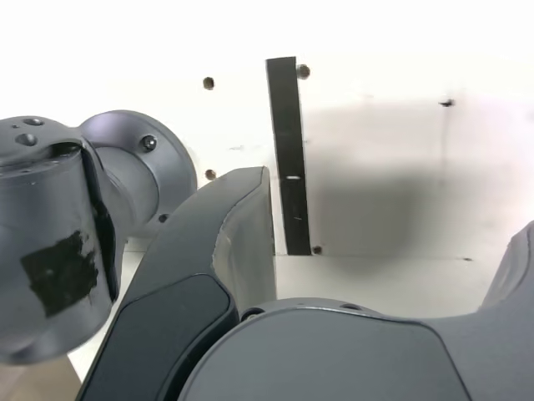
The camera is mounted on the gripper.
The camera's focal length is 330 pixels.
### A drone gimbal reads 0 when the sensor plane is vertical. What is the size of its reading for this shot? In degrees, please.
around 62 deg

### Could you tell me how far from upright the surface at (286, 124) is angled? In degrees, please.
around 90 deg

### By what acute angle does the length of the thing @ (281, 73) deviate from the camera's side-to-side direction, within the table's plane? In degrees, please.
around 83 deg

